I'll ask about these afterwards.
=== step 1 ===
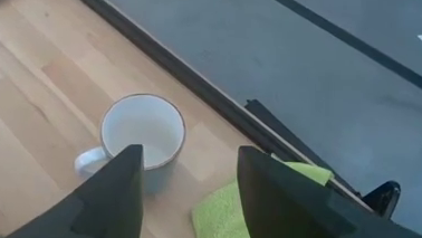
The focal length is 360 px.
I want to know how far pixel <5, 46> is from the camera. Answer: ~22.2 inches
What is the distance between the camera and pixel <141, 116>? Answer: ~15.9 inches
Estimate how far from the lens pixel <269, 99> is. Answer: ~64.7 inches
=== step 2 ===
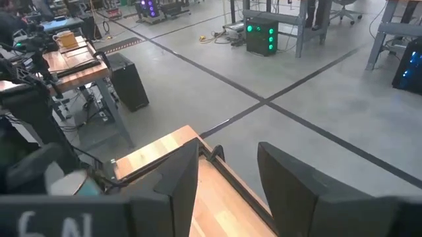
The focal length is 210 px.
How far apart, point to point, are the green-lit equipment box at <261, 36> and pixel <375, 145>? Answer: ~90.4 inches
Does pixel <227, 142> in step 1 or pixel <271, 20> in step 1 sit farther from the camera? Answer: pixel <271, 20> in step 1
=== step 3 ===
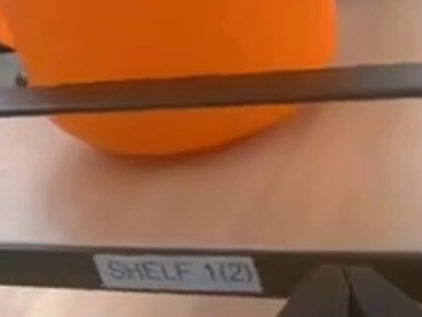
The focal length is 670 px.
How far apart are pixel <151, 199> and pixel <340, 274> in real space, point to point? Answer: ~1.8 inches
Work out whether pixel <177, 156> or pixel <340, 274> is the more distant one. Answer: pixel <177, 156>
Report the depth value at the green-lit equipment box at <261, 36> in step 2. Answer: ~133.2 inches
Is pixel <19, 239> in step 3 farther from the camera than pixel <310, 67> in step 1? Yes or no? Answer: no
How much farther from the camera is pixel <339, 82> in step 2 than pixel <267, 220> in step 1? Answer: 98.4 inches
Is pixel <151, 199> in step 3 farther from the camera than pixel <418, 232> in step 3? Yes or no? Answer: yes
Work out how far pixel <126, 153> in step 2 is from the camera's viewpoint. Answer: ~83.7 inches
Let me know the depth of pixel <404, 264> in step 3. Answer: ~4.0 inches
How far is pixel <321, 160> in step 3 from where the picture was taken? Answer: ~5.1 inches
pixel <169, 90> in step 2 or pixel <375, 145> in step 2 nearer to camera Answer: pixel <375, 145> in step 2
